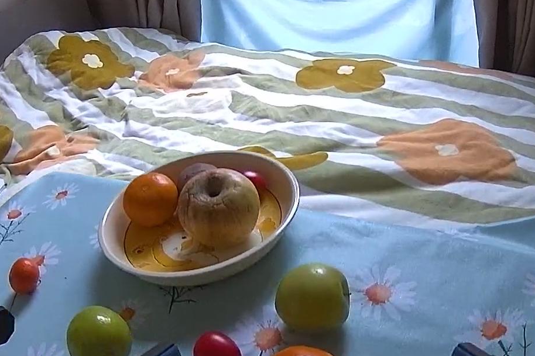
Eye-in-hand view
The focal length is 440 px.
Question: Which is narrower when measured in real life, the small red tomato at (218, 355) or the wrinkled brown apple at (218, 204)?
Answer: The small red tomato.

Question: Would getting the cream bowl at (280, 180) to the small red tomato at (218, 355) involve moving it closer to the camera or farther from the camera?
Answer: Closer.

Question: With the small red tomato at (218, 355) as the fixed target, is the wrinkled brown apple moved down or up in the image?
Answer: Down.

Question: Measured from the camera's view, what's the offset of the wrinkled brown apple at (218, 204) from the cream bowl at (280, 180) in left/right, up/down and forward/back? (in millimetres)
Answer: Left: 46mm / down: 32mm / back: 86mm.

